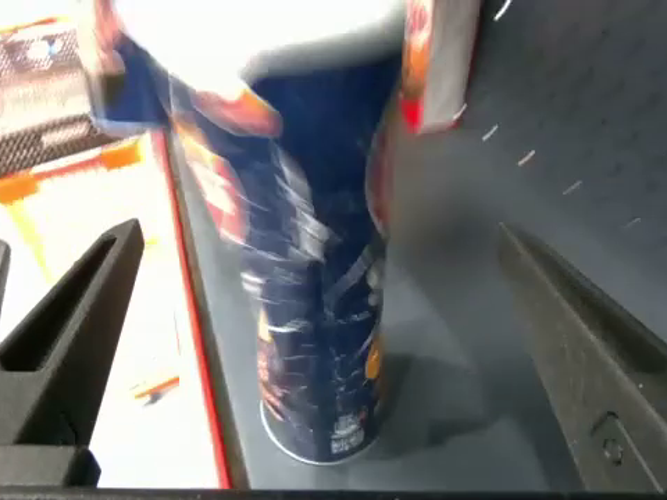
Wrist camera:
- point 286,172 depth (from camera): 13.0 centimeters
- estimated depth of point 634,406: 7.8 centimeters
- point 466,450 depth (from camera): 22.9 centimeters
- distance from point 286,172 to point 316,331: 6.6 centimeters
